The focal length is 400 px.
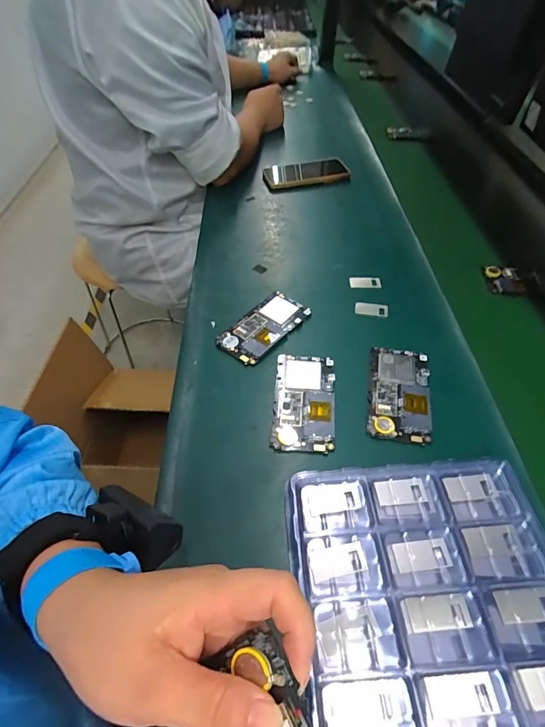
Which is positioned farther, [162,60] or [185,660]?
[162,60]

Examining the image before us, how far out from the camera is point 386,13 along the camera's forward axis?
6.898 feet

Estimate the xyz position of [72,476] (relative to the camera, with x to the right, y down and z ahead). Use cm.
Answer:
(-14.2, 8.1, 28.5)

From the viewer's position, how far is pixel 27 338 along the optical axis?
1644mm

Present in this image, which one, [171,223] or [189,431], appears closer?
[189,431]

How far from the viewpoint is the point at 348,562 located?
0.323 metres

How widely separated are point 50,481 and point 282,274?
43.0 cm

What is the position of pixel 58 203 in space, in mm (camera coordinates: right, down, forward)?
(-709, -531, 1326)

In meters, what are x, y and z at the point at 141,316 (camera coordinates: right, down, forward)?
(-0.495, -0.176, 1.512)

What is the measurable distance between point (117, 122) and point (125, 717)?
2.549ft

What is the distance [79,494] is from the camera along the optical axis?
0.280 m

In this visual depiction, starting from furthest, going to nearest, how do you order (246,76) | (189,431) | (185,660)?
(246,76), (189,431), (185,660)

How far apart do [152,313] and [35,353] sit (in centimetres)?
58.0

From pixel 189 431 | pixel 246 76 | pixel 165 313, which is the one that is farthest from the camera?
pixel 165 313

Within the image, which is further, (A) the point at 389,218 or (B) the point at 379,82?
(B) the point at 379,82

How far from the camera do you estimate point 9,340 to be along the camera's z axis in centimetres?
163.5

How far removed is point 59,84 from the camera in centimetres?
69.7

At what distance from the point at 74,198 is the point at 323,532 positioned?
0.867 meters

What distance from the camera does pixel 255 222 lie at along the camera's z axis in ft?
2.289

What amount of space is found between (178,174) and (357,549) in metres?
0.704

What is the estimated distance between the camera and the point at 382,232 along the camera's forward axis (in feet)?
2.107

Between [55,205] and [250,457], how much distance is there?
52.03 inches

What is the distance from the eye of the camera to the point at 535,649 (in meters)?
0.280
